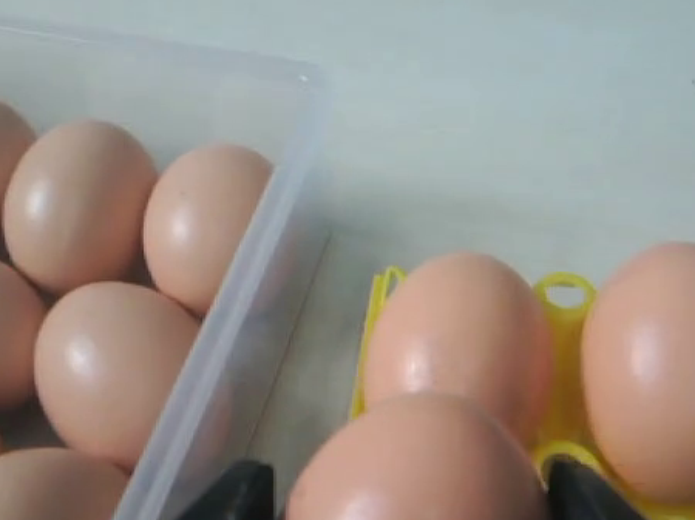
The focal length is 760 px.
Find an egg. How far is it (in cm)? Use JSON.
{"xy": [683, 354], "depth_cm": 14.6}
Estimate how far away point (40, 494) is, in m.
0.15
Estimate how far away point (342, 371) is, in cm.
22.5
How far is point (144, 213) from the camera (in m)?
0.21
